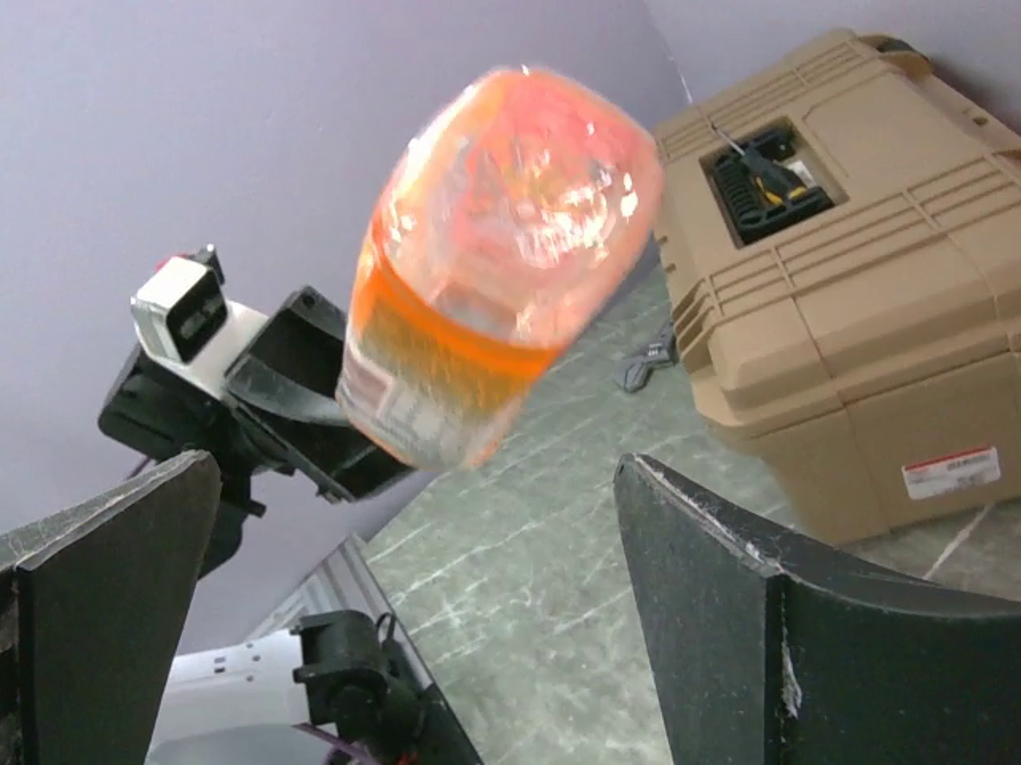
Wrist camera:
I'm curious how wide the bottle is. Measure in centimetres.

6.7

camera to the bottle distance pls
Measure in centimetres.

18.7

How long would the bottle be if I held it up to a ruler? Measure in centimetres.

13.6

